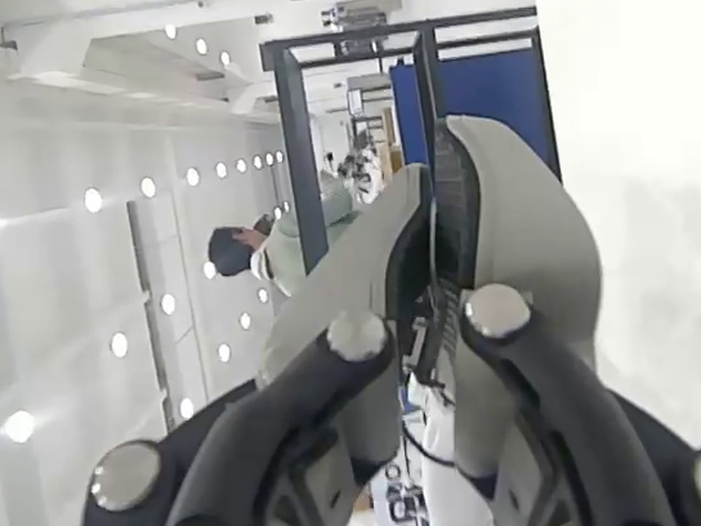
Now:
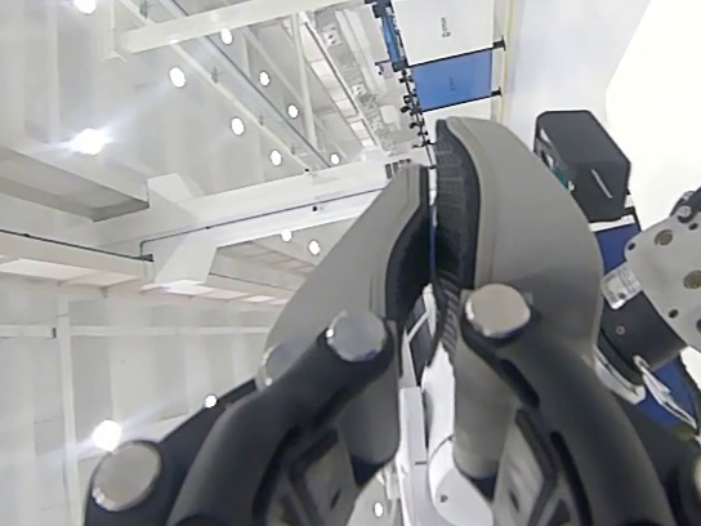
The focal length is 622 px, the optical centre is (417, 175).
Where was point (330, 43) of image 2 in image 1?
out of view
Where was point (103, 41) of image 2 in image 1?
out of view
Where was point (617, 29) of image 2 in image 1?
out of view
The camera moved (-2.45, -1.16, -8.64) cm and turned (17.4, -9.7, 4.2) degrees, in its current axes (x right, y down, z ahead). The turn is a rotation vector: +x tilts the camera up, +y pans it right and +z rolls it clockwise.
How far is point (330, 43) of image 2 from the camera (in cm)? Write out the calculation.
In image 1: out of view, so can't triangulate
Depth by eye ≈ 677.2 cm
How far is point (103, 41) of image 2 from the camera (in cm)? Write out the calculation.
In image 1: out of view, so can't triangulate
Depth by eye ≈ 526.9 cm
